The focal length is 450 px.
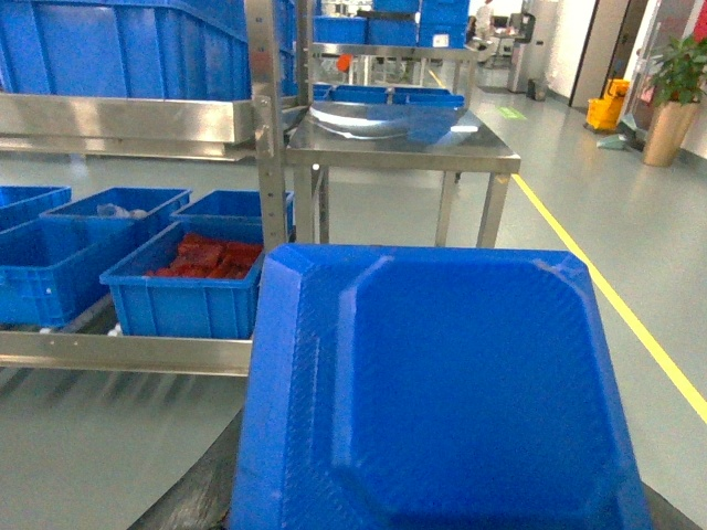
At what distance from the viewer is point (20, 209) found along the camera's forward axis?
5.054 feet

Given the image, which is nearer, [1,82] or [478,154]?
[1,82]

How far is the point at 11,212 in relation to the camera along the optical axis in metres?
1.489

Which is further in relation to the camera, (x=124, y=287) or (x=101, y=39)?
(x=124, y=287)

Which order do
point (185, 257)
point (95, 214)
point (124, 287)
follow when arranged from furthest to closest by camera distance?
point (95, 214) → point (185, 257) → point (124, 287)

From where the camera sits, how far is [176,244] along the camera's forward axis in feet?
4.593

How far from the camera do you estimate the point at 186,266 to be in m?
1.290

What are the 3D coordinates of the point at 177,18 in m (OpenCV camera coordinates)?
(-0.318, -0.437, 0.749)

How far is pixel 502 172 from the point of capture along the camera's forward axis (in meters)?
1.050

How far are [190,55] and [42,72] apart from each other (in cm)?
24.9

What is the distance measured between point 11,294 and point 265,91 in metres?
0.809

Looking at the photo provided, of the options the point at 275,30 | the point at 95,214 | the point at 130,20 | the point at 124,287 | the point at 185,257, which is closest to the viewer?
the point at 130,20

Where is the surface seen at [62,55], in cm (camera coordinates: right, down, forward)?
(-51.7, -37.7, 75.7)

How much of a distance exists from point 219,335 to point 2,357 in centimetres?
55.2

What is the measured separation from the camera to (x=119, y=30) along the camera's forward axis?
29.08 inches

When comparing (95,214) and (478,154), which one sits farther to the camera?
(95,214)

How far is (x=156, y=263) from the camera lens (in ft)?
4.169

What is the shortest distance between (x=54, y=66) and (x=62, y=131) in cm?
10.7

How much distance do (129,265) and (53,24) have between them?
55.9cm

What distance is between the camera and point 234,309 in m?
1.068

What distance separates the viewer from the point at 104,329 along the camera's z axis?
1159mm

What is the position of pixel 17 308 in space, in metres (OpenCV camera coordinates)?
(-0.865, 0.081, 1.102)

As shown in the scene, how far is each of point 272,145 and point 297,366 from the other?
37.32 inches
